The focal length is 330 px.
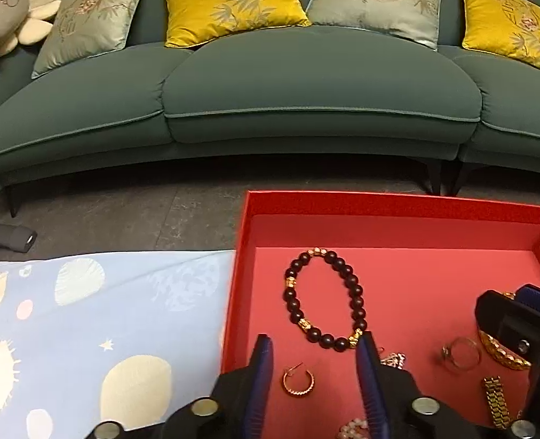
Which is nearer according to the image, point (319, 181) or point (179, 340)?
point (179, 340)

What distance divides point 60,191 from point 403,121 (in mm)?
1119

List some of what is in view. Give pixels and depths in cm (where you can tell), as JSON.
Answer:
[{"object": "light blue patterned cloth", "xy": [20, 358]}, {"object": "red tray", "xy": [398, 209], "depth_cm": 20.2}, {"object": "dark bead bracelet", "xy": [325, 299]}, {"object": "green sofa", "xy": [303, 79], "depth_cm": 62.7}, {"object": "gold hoop earring", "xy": [298, 380]}]

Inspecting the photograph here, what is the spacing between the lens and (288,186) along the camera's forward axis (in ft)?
3.072

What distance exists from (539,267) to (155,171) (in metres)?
1.052

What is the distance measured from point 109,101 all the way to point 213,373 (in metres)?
0.694

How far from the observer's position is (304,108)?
631 millimetres

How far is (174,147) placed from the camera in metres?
0.748

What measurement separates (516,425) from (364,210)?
16.5cm

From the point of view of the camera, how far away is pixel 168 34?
33.76 inches

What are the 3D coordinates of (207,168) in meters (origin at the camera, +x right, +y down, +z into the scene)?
(-0.199, -0.163, 1.029)

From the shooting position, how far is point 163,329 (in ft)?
0.620

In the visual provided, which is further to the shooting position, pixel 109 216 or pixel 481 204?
pixel 109 216

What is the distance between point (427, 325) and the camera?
17.9 cm

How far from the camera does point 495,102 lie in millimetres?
599

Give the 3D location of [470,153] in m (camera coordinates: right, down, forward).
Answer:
(0.495, -0.183, 0.715)

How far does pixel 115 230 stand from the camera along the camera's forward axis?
2.790ft

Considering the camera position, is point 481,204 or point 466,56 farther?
point 466,56
